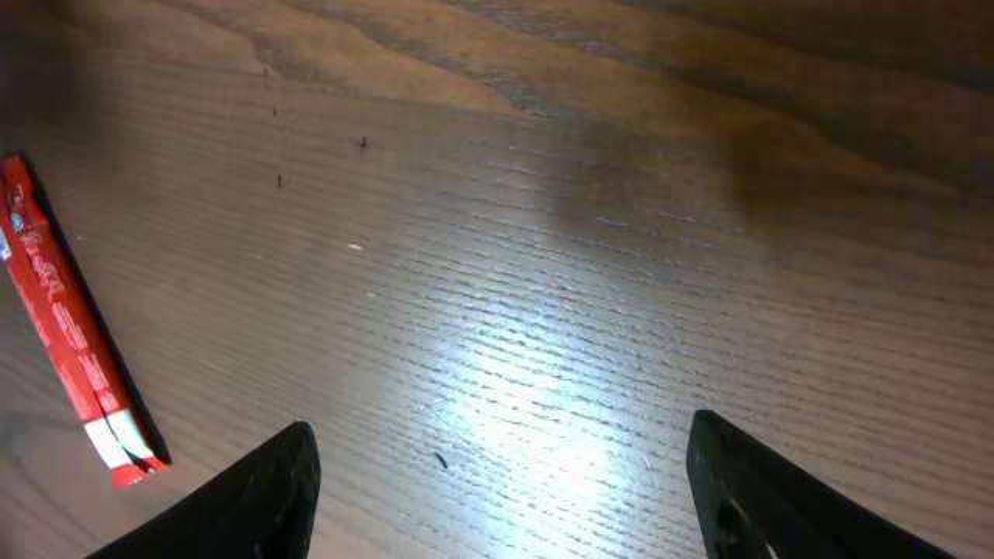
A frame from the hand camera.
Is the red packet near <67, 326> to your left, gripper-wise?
Yep.
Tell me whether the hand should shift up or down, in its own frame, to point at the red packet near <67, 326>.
Down.
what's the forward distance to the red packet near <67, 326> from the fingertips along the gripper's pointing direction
About 12.3 cm.
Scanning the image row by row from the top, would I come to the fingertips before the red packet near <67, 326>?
Nope.
